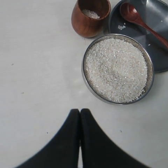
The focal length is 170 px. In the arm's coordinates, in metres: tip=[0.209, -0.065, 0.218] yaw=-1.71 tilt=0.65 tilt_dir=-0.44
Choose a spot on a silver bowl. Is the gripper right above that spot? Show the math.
Silver bowl: at (88, 85)
Where the gripper would land: (53, 121)
Offset right in the image ≈ 0.052 m
Offset up in the image ≈ 0.060 m
Image right, in the arm's axes = (cos(yaw), sin(yaw)) = (cos(-1.71), sin(-1.71)) = (-0.139, -0.990)
Image up, in the arm's axes = (-sin(yaw), cos(yaw)) = (0.990, -0.139)
Move = offset right × image right + offset up × image up = 0.052 × (-0.139, -0.990) + 0.060 × (0.990, -0.139) = (0.052, -0.060) m
Goal = tip + move = (0.209, -0.065) + (0.052, -0.060) = (0.261, -0.125) m
Length of the move = √(0.052² + (-0.060)²) = 0.079 m
Lined up (within 0.02 m)? 0.079 ≥ 0.02, so no
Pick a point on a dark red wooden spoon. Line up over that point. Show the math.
Dark red wooden spoon: at (148, 29)
Where the gripper would land: (53, 121)
Offset right in the image ≈ 0.218 m
Offset up in the image ≈ 0.214 m
Image right, in the arm's axes = (cos(yaw), sin(yaw)) = (cos(-1.71), sin(-1.71)) = (-0.139, -0.990)
Image up, in the arm's axes = (-sin(yaw), cos(yaw)) = (0.990, -0.139)
Move = offset right × image right + offset up × image up = 0.218 × (-0.139, -0.990) + 0.214 × (0.990, -0.139) = (0.182, -0.246) m
Goal = tip + move = (0.209, -0.065) + (0.182, -0.246) = (0.391, -0.311) m
Length of the move = √(0.182² + (-0.246)²) = 0.306 m
Lined up to begin with (within 0.02 m)? 0.306 ≥ 0.02, so no
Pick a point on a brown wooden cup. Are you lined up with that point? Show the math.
Brown wooden cup: at (89, 21)
Where the gripper would land: (53, 121)
Offset right in the image ≈ 0.055 m
Offset up in the image ≈ 0.183 m
Image right, in the arm's axes = (cos(yaw), sin(yaw)) = (cos(-1.71), sin(-1.71)) = (-0.139, -0.990)
Image up, in the arm's axes = (-sin(yaw), cos(yaw)) = (0.990, -0.139)
Move = offset right × image right + offset up × image up = 0.055 × (-0.139, -0.990) + 0.183 × (0.990, -0.139) = (0.174, -0.080) m
Goal = tip + move = (0.209, -0.065) + (0.174, -0.080) = (0.383, -0.145) m
Length of the move = √(0.174² + (-0.080)²) = 0.192 m
Lined up (within 0.02 m)? 0.192 ≥ 0.02, so no
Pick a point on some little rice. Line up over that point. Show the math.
Little rice: at (90, 13)
Where the gripper would land: (53, 121)
Offset right in the image ≈ 0.072 m
Offset up in the image ≈ 0.231 m
Image right, in the arm's axes = (cos(yaw), sin(yaw)) = (cos(-1.71), sin(-1.71)) = (-0.139, -0.990)
Image up, in the arm's axes = (-sin(yaw), cos(yaw)) = (0.990, -0.139)
Move = offset right × image right + offset up × image up = 0.072 × (-0.139, -0.990) + 0.231 × (0.990, -0.139) = (0.219, -0.103) m
Goal = tip + move = (0.209, -0.065) + (0.219, -0.103) = (0.428, -0.168) m
Length of the move = √(0.219² + (-0.103)²) = 0.242 m
Lined up to begin with (within 0.02 m)? 0.242 ≥ 0.02, so no
